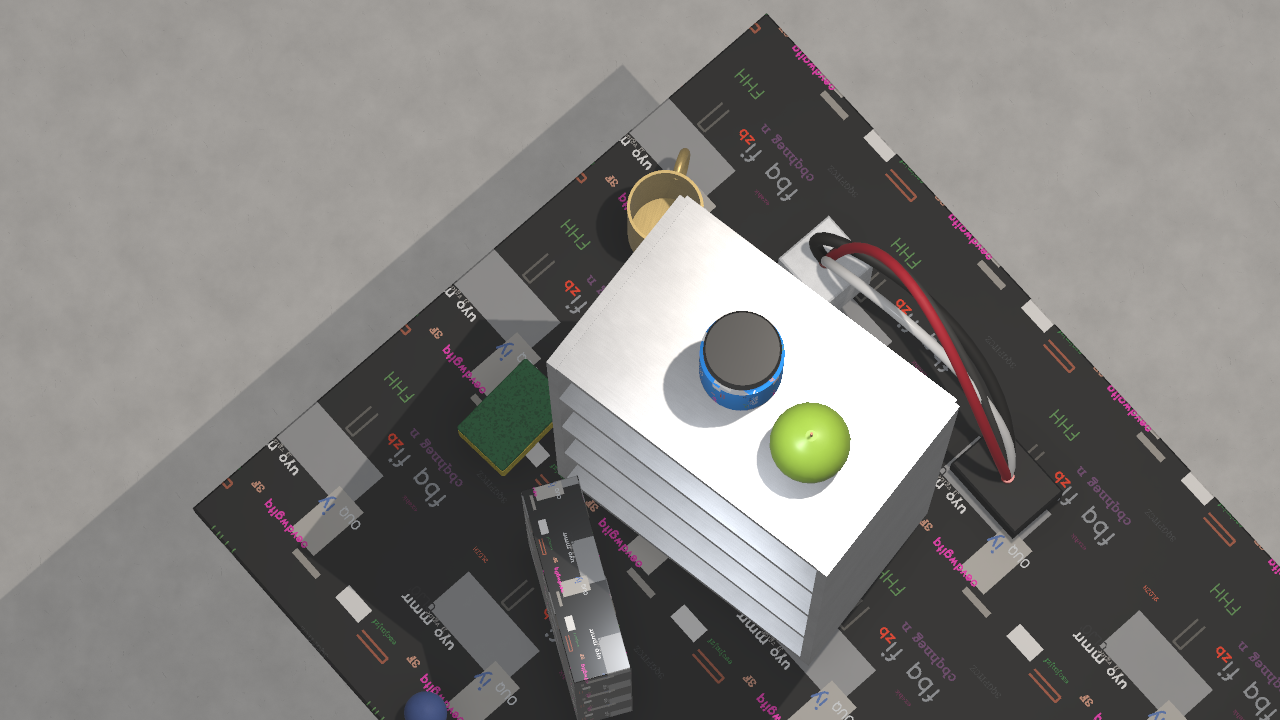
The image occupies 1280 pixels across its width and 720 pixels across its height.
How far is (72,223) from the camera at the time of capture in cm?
598.7

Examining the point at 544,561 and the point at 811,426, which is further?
the point at 544,561

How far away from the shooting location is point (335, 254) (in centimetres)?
597.9

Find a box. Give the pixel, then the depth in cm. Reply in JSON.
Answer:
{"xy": [578, 599], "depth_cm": 473.7}

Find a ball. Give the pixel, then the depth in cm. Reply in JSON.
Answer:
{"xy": [425, 707], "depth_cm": 497.5}

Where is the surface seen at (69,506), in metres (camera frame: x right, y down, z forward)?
(-0.670, 0.172, 5.918)

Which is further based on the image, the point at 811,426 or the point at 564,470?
the point at 564,470

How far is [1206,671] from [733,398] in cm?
79.3

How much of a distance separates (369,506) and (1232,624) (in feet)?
2.861

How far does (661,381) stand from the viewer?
452.0 cm

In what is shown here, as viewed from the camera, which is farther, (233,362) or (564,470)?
(233,362)

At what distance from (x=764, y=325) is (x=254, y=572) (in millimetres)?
826

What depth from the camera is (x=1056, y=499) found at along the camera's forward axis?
16.544ft

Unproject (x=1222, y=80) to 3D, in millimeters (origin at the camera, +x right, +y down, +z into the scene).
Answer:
(696, -334, 6018)

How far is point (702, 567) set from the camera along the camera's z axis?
5035mm

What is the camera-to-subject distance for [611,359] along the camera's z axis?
4.524 metres

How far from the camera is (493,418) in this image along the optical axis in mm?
5041

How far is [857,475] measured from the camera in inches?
177.24

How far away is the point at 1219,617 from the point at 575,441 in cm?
67.5
